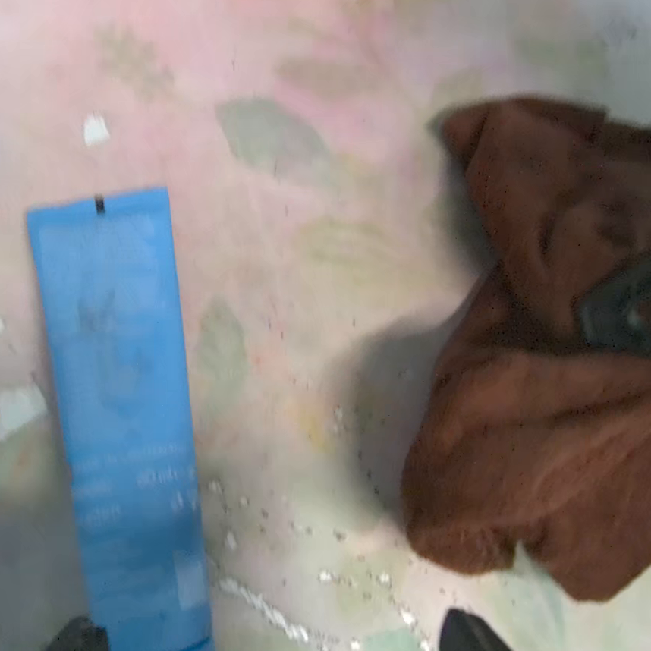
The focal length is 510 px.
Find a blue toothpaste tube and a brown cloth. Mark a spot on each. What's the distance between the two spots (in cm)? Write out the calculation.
Blue toothpaste tube: at (102, 242), depth ≈ 14.5 cm
Brown cloth: at (538, 463), depth ≈ 13.0 cm
Difference across the image ≈ 12.8 cm
Depth difference = 14.5 - 13.0 = 1.5 cm
Distance = √(difference across the image² + depth difference²) = √(12.8² + 1.5²) = 12.9 cm
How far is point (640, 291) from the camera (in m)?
0.14
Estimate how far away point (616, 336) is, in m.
0.14
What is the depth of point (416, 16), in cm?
21.9
